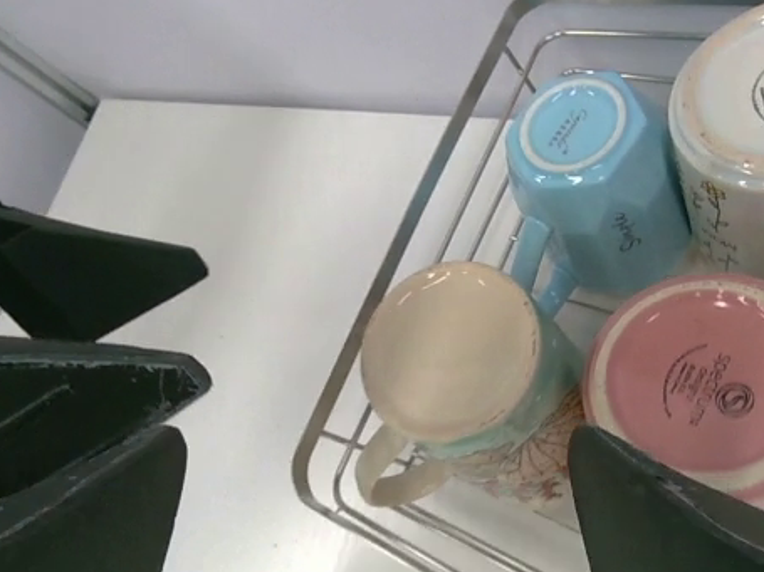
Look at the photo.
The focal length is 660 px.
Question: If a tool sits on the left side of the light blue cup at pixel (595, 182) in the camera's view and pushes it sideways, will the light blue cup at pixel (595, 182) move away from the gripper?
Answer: Yes

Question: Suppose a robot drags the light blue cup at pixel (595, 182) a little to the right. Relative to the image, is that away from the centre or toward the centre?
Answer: Away from the centre

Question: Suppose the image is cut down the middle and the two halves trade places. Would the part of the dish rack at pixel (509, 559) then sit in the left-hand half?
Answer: Yes

